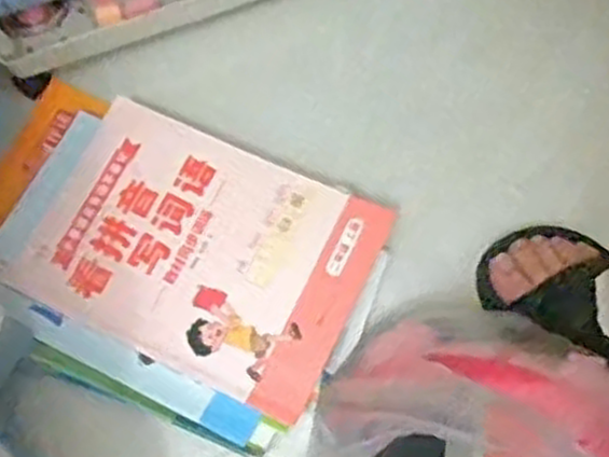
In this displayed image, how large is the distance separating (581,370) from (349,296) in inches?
7.51

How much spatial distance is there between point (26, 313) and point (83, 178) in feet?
0.399

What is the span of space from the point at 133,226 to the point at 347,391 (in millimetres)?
230

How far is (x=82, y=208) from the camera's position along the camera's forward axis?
69.5 centimetres

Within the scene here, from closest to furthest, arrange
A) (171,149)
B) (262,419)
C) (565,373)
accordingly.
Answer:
(565,373)
(262,419)
(171,149)

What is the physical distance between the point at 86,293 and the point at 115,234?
0.053 metres

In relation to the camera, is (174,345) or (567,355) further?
(174,345)

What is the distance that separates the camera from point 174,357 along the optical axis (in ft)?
2.134

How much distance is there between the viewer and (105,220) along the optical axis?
0.691 m

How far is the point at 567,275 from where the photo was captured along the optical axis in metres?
0.680

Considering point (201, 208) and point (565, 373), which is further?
point (201, 208)

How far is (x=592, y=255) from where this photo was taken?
0.684 meters

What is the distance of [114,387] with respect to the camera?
64.0 centimetres

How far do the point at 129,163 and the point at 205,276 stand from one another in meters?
0.119

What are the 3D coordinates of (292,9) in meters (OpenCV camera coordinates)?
(-0.011, -0.211, 0.812)

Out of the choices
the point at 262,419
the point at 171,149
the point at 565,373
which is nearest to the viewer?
the point at 565,373

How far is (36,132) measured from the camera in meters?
0.730

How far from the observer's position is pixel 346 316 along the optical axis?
662 mm

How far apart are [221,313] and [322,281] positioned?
0.084 metres

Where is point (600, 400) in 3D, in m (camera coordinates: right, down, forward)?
(0.181, 0.105, 0.515)

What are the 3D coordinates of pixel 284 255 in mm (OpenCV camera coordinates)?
(-17, 22, 679)

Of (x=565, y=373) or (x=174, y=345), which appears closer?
(x=565, y=373)

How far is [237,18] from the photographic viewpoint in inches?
31.38
